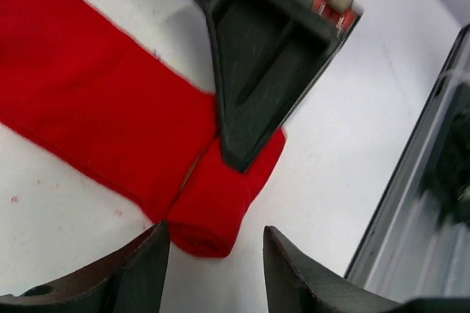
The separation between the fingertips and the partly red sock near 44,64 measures 4.6 inches.
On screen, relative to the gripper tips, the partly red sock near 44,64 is higher.
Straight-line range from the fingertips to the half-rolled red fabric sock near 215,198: 0.9 inches.
